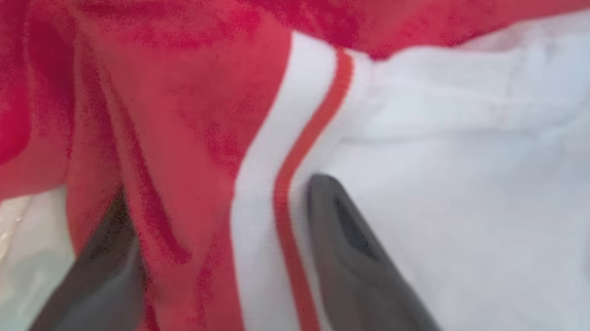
depth from camera for the spot at (201,115)

8.5 cm

In terms of distance from the camera, does the spot at (204,147) exceed the spot at (517,184)? Reply YES or NO.

NO

Not the pixel distance, the real one: how far is the spot at (536,108) from the spot at (513,222)?

2.4 cm

Range to the spot at (530,85)?

10.5 cm

